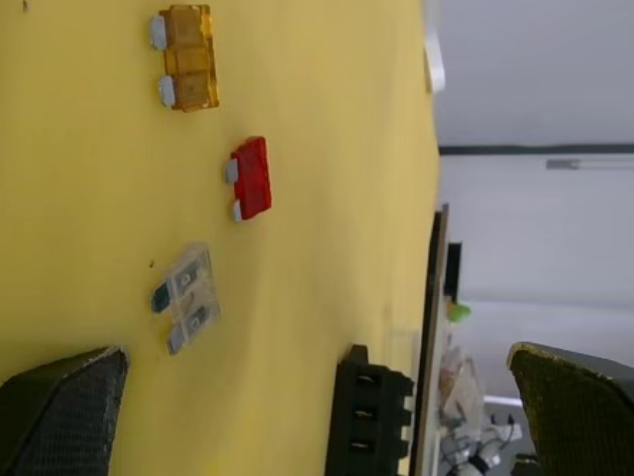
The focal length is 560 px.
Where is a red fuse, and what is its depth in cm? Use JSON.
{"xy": [249, 165], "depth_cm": 13.6}
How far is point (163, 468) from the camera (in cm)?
11.4
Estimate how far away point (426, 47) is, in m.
0.494
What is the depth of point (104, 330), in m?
0.095
